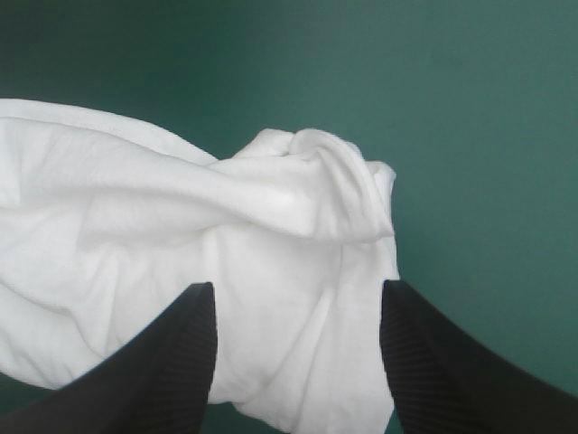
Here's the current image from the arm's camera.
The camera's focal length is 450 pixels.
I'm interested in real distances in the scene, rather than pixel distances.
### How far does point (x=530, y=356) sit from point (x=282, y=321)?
about 0.127 m

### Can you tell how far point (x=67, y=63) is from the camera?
about 0.255 m

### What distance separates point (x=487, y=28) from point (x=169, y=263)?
about 0.199 m

